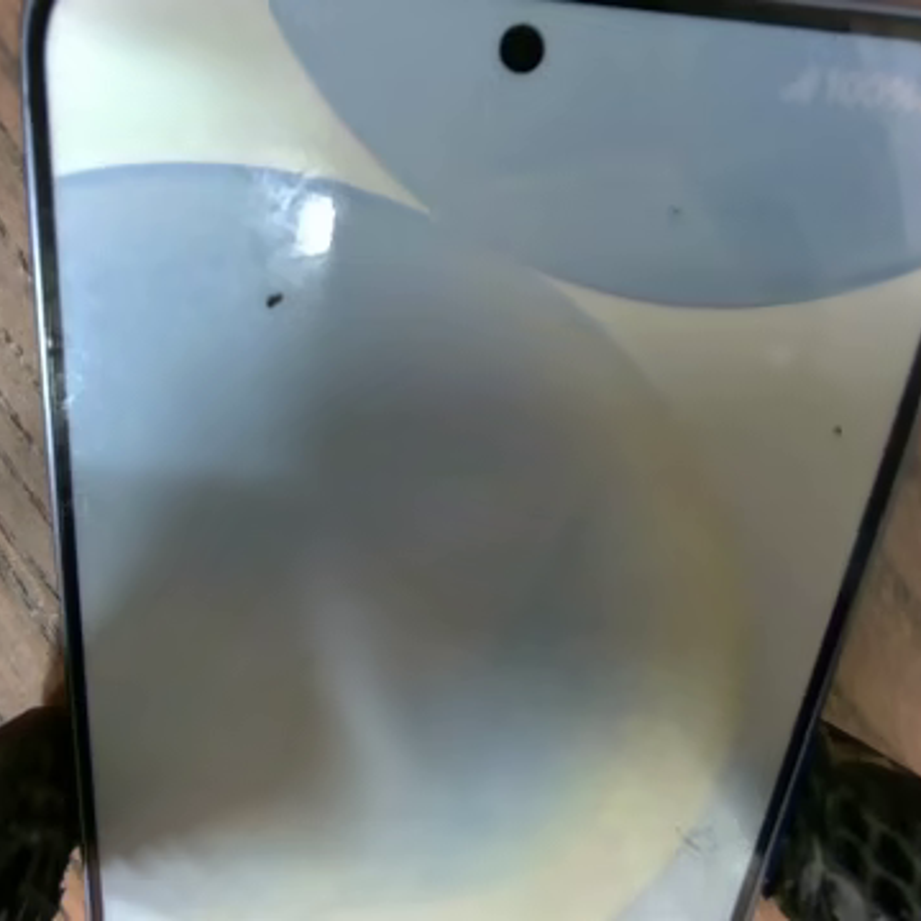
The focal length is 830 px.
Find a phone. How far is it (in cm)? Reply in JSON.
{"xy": [502, 259], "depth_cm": 6.6}
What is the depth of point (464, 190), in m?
0.06
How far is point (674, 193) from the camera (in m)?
0.06
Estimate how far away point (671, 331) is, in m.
0.07
